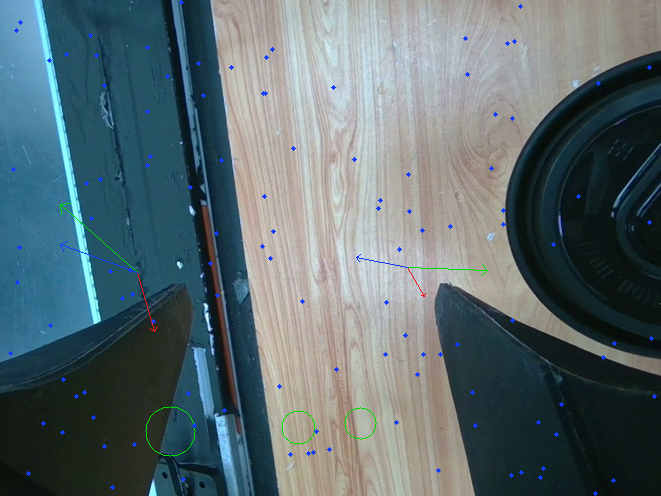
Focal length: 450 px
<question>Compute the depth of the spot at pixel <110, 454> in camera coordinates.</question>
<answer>9.2 centimetres</answer>
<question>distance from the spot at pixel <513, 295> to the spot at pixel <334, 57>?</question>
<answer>16.7 centimetres</answer>
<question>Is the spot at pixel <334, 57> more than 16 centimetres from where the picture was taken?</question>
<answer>Yes</answer>
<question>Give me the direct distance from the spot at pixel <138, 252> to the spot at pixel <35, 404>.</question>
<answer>29.8 centimetres</answer>
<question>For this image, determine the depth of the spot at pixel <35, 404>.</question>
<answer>6.7 centimetres</answer>
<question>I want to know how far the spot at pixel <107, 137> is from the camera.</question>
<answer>33.6 centimetres</answer>
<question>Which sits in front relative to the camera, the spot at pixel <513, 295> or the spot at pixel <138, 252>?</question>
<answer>The spot at pixel <513, 295></answer>
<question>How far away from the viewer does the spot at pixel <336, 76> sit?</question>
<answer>26.0 centimetres</answer>
